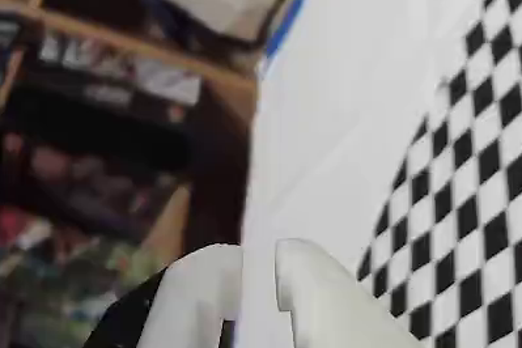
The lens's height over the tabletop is 204 millimeters.
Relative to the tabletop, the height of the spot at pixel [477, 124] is 0 millimeters.
